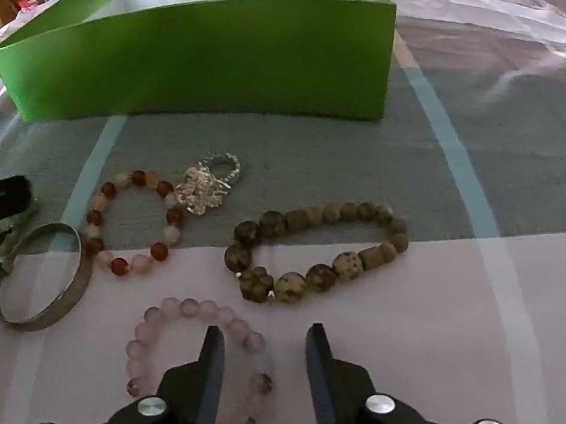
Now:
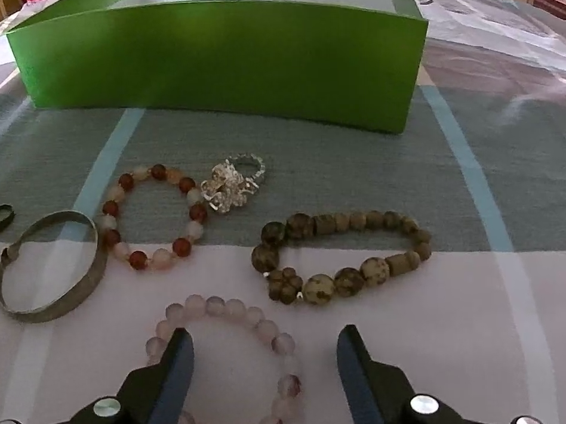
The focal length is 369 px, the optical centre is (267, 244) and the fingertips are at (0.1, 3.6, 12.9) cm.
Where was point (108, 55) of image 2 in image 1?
[87, 67]
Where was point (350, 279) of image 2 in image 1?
[320, 276]
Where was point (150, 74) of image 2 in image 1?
[130, 81]
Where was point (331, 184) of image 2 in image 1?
[307, 177]
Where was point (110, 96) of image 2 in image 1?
[93, 105]
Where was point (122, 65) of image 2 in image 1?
[101, 75]
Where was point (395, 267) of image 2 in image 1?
[368, 261]
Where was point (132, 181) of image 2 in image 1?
[114, 189]
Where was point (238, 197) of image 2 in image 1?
[213, 198]
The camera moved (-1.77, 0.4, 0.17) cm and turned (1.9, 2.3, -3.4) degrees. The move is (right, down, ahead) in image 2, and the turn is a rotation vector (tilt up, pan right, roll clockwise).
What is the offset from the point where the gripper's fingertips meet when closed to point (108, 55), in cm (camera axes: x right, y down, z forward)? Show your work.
Same point in image 1: (87, 67)
Lens distortion: too large to triangulate
Depth ≈ 19.2 cm
Right of the camera ≈ -9.9 cm
Down from the camera ≈ -11.7 cm
Offset = (right, down, depth) - fingertips = (-9.9, -11.7, 19.2) - (0.1, 3.6, 12.9) = (-10.0, -15.3, 6.3) cm
If I closed now, would that point be between the fingertips? no
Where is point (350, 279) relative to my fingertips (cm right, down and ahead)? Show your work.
Same point in image 1: (320, 276)
Lens distortion: small
Corrected for the turn = (320, 276) rotated by (-1.9, -2.3, 3.4) degrees = (303, 291)
Parallax in x = 303 - 350 = -47 px
Pixels from centre = 303 - 267 = 36 px
Depth = (focal length × move right - pixels from centre × move ahead) / parallax = (369 × (-1.77) - 36 × 0.17) / (-47) = (-653.13 - 6.12) / (-47) = -659.25 / (-47) = 14.0 cm
Right of the camera = (x - centre x) × depth / focal length = (350 - 267) × 14.0 / 369 = 3.1 cm
Down from the camera = (y - centre y) × depth / focal length = (279 - 244) × 14.0 / 369 = 1.3 cm
Offset = (right, down, depth) - fingertips = (3.1, 1.3, 14.0) - (0.1, 3.6, 12.9) = (3.0, -2.3, 1.1) cm
If I closed now, would that point be between the fingertips? no
